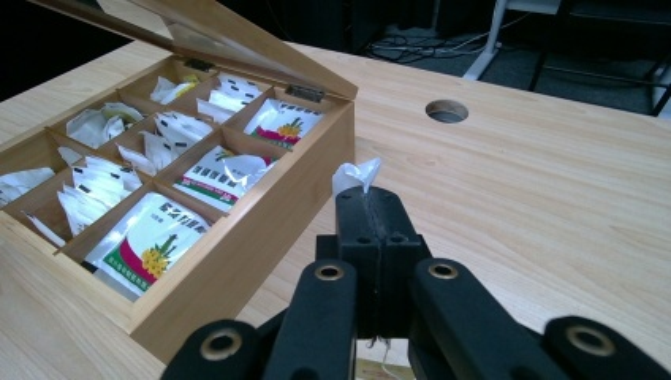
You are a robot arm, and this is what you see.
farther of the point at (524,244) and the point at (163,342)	the point at (524,244)
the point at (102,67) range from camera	53.3 centimetres
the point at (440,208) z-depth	30.5 centimetres
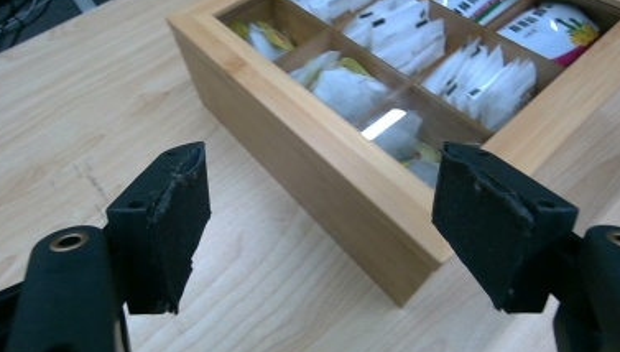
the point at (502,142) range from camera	17.0 centimetres
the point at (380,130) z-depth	20.7 centimetres
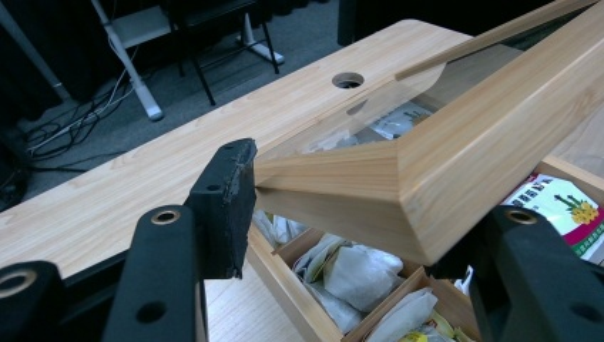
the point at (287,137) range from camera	27.9 centimetres
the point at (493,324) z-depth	6.8 centimetres
